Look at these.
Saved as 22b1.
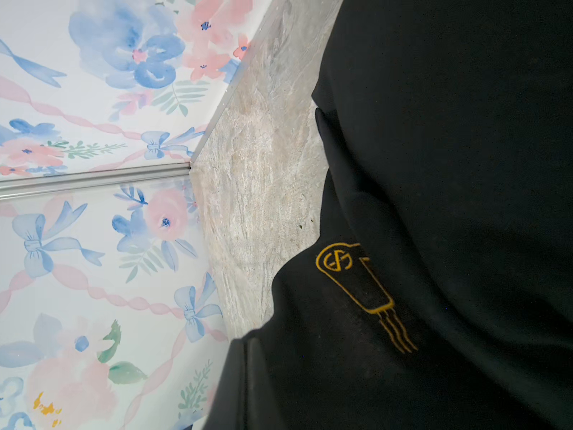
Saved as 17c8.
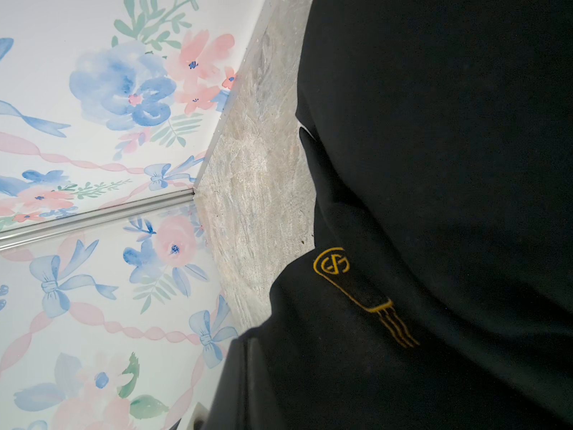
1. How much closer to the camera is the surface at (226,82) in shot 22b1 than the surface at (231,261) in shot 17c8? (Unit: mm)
132
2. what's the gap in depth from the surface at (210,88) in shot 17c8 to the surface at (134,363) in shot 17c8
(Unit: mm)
210
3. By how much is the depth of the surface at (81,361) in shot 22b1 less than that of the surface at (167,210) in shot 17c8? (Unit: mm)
185
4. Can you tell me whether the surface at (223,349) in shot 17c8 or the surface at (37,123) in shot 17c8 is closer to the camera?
surface at (37,123) in shot 17c8
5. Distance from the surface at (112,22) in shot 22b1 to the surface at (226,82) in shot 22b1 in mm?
174
